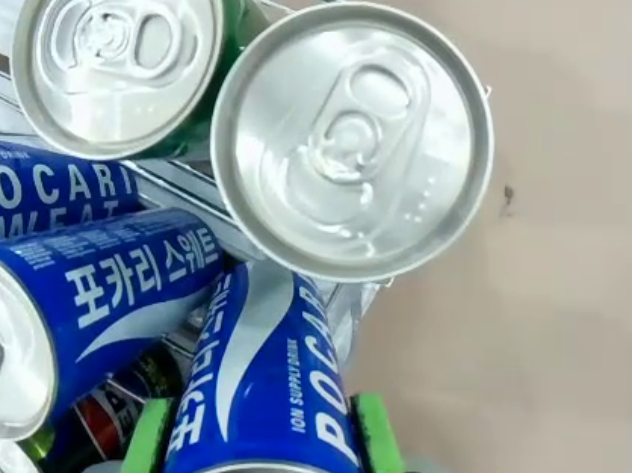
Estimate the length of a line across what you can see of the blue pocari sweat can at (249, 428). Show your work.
Actual size ≈ 4.2 cm
Endpoints: (173, 428), (351, 428)
Size in the image = 351 - 173 = 178 px
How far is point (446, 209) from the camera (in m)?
0.10
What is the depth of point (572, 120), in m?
0.21
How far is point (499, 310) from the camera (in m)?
0.23
